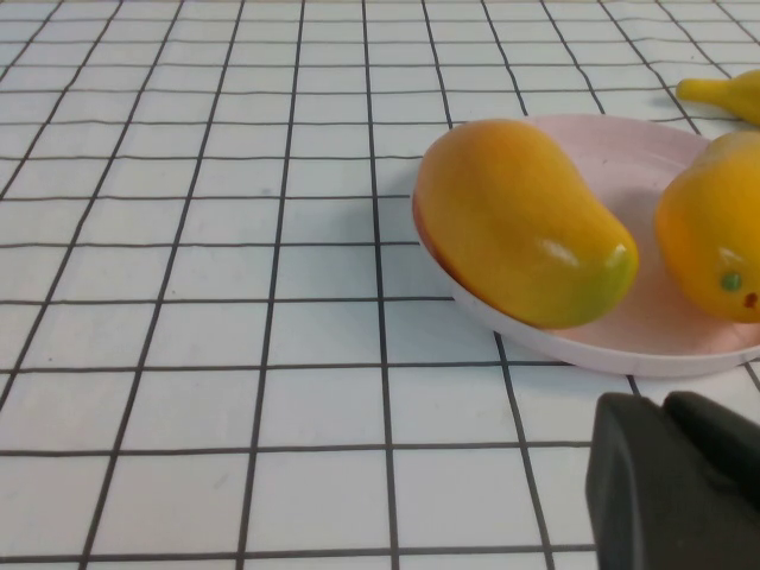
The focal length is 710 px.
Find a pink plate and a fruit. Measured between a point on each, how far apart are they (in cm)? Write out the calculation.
Pink plate: pixel (656, 333), depth ≈ 29.8 cm
Fruit: pixel (511, 219), depth ≈ 26.7 cm
Difference across the image ≈ 7.9 cm
Depth difference = 29.8 − 26.7 = 3.1 cm
Total distance = √(difference across the image² + depth difference²) = √(7.9² + 3.1²) = 8.5 cm
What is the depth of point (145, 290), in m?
0.32
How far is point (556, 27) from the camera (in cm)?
54.8
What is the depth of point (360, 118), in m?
0.44
